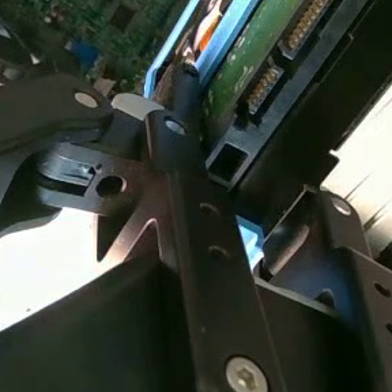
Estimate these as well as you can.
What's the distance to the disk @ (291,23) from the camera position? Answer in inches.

about 5 inches

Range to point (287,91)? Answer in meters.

about 0.12 meters

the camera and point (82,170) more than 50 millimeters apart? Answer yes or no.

yes

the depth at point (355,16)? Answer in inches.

about 4 inches

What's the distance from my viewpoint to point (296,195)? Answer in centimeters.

about 13 centimeters

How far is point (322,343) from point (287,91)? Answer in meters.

about 0.06 meters

